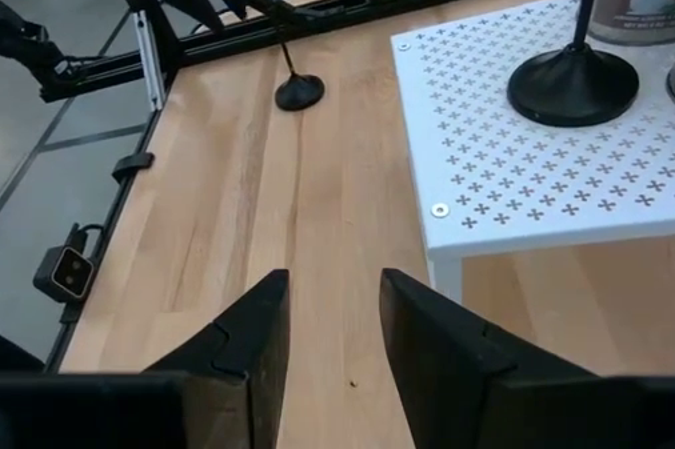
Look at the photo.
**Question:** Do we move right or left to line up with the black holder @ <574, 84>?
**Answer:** right

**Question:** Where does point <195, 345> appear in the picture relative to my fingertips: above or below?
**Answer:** below

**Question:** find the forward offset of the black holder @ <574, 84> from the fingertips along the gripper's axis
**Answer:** 6.5 in

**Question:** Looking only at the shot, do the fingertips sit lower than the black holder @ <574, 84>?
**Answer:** yes

